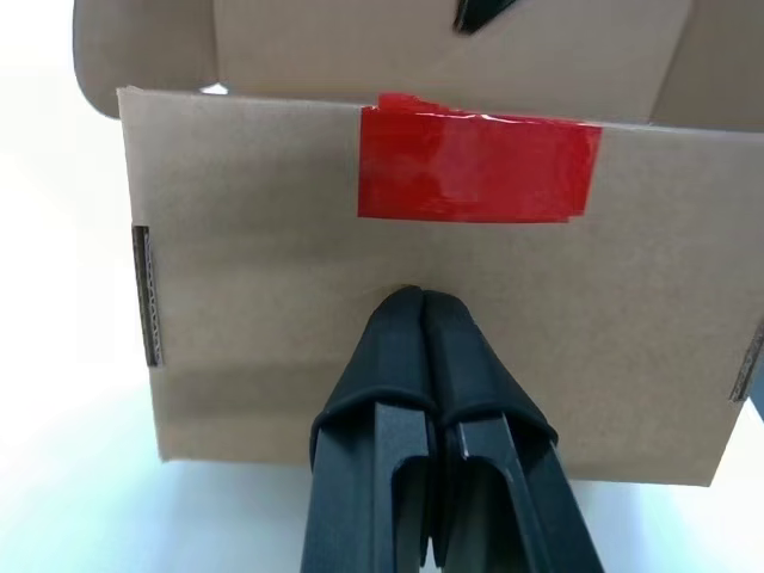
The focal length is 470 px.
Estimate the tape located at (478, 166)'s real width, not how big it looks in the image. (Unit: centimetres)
Close to 2 centimetres.
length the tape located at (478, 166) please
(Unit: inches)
Best guess, 2 inches.
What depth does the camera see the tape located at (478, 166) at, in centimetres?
Depth: 9 centimetres.
